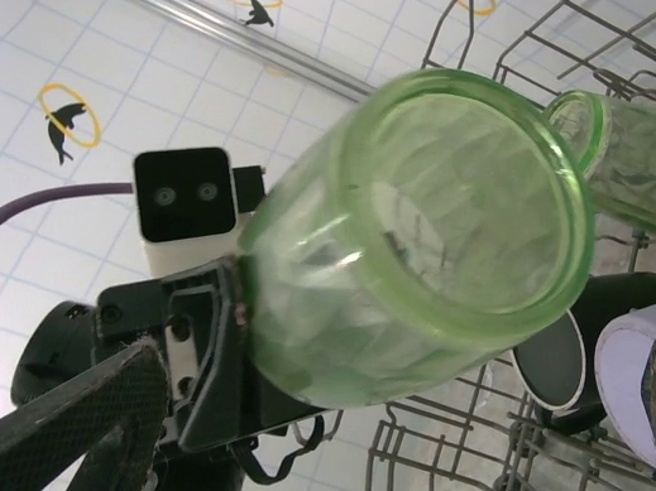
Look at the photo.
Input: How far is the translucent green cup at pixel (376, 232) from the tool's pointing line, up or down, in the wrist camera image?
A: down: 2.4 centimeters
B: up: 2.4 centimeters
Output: B
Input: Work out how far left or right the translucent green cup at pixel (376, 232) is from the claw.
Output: left: 0.5 centimeters
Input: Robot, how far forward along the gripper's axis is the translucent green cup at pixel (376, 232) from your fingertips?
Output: 1.1 centimeters
